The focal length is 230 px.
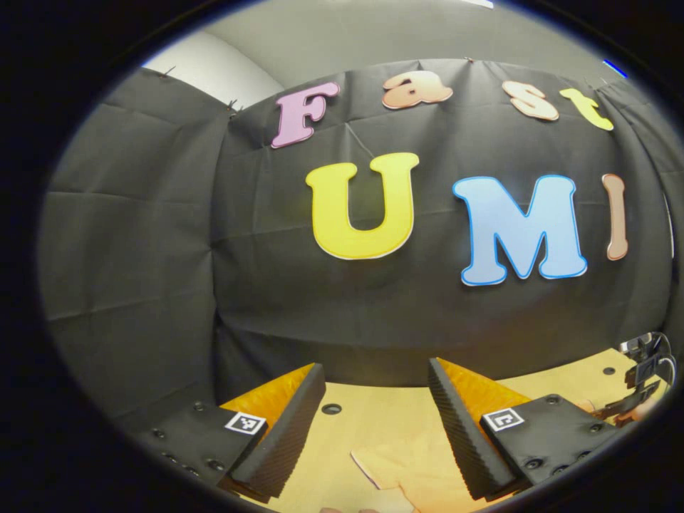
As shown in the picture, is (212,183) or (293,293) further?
(212,183)

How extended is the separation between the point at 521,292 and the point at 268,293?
0.758 metres

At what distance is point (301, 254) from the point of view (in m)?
0.684

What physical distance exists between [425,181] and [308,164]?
0.382 meters

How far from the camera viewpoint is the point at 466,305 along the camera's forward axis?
0.542m

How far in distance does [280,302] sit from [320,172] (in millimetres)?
482

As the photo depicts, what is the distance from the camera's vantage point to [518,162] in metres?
0.438

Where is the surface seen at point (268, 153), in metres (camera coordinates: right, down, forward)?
(-0.291, -0.435, 0.750)

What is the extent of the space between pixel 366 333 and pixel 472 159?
2.143 ft

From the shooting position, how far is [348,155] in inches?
25.68

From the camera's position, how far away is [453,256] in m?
0.555

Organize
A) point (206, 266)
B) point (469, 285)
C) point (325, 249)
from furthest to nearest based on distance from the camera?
point (206, 266) → point (325, 249) → point (469, 285)

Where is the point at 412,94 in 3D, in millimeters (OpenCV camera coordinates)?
(214, -652, 579)

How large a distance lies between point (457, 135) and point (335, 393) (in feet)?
3.295

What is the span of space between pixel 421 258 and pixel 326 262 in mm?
270

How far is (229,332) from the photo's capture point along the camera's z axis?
2.539ft

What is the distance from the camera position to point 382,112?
629mm

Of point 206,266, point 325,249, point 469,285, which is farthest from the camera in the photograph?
point 206,266

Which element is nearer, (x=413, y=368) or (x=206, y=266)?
(x=413, y=368)

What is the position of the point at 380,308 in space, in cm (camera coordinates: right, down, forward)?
(10.5, 16.9, 62.2)

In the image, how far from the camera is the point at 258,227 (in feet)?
2.423

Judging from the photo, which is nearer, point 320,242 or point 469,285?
point 469,285

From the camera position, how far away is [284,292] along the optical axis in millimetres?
700
